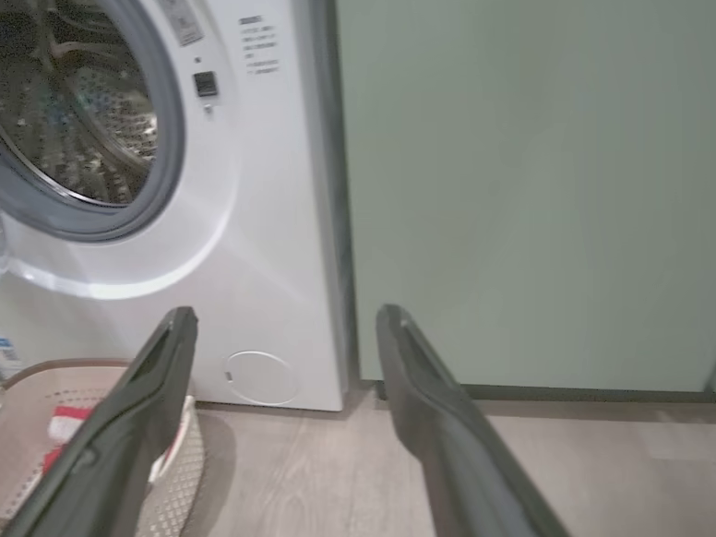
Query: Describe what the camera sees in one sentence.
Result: Two gripper fingers are in front of a white front-loading washing machine with its drum visible, next to a pale green panel, with a light laundry basket holding red and white fabric on the floor.
Query: What is the range offset of the gasket at (165,147) behind the spot at (651,18)?
Result: ~7.7 cm
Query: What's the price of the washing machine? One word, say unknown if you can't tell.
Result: Unknown
Query: What's the z-distance of the spot at (519,223) from the camera?
Result: ~51.0 cm
Query: What distance separates the spot at (560,69) from the camera?
Result: ~42.8 cm
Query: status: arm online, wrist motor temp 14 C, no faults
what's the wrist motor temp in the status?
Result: The wrist motor temp is 14 C.
